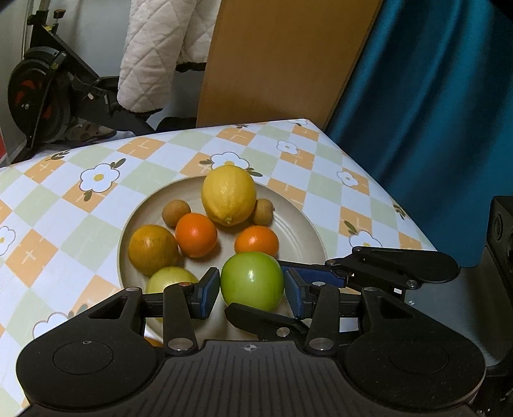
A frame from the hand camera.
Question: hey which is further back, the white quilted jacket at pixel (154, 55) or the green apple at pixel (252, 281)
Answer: the white quilted jacket

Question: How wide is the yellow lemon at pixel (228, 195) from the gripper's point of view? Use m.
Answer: 0.055 m

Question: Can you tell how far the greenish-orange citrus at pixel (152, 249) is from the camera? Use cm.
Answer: 17.5 cm

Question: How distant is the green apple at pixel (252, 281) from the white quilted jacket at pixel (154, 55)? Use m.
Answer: 0.620 m

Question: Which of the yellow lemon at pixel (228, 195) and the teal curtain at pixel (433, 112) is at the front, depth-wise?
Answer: the yellow lemon

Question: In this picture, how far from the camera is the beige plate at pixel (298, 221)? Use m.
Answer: 0.261 m

